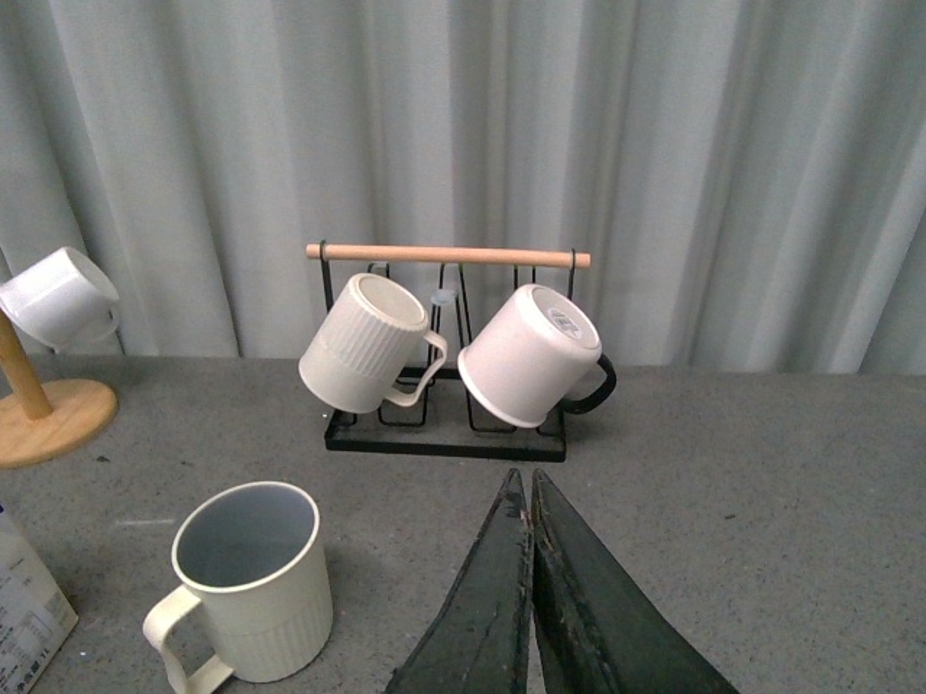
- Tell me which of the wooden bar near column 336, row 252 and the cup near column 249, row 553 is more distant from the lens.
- the wooden bar
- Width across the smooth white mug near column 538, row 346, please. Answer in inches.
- around 4.5 in
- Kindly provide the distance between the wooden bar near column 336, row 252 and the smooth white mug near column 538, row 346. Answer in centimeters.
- around 20.3 cm
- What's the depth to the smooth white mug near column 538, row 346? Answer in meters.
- around 0.437 m
